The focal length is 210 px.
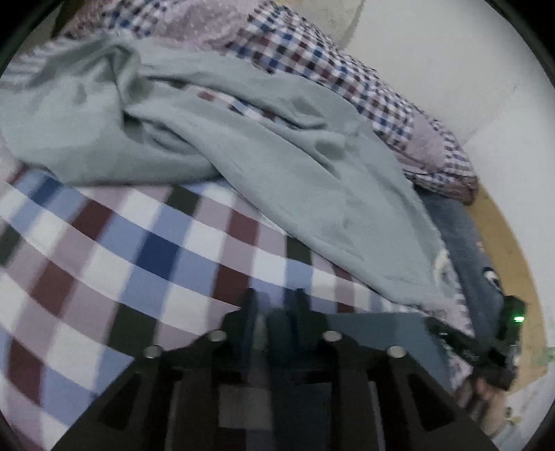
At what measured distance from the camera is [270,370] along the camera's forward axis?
10.1 centimetres

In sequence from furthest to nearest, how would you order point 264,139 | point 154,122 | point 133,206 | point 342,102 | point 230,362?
point 342,102
point 264,139
point 154,122
point 133,206
point 230,362

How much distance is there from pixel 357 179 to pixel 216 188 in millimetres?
243

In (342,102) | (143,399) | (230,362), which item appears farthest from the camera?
(342,102)

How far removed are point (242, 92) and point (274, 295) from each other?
0.30 meters

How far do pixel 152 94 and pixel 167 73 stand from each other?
3.67 inches

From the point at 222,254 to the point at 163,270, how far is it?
4.1 centimetres

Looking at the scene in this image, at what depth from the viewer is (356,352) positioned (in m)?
0.07

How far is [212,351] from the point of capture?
73 mm

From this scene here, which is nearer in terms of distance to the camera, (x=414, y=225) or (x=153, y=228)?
(x=153, y=228)

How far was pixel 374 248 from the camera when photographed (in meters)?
0.24

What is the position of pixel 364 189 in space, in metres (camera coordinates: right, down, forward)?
(0.143, -0.078, 0.306)

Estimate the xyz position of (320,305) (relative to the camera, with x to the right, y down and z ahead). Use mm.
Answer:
(37, 51, 157)

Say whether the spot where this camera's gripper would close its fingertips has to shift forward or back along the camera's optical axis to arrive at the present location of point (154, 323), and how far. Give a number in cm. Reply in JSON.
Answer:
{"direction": "back", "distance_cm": 4.1}

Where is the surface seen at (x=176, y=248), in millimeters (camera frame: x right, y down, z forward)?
(-59, 5, 120)

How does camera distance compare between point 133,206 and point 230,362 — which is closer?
point 230,362

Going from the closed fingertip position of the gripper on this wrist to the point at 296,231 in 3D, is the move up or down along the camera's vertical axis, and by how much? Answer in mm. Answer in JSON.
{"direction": "up", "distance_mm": 42}

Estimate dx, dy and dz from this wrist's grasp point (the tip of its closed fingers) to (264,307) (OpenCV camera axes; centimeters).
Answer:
(-0.6, 0.9, 0.2)

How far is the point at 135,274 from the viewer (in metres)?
0.10

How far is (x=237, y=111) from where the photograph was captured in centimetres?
25.7

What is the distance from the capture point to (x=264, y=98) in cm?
29.0

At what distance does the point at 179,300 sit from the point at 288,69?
0.61m

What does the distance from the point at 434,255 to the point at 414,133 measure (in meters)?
0.51

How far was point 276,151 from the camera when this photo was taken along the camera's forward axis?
21.7 cm

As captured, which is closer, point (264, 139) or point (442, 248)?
point (264, 139)

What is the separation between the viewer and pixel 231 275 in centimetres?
13.2

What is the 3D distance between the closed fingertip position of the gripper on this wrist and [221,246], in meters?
0.05
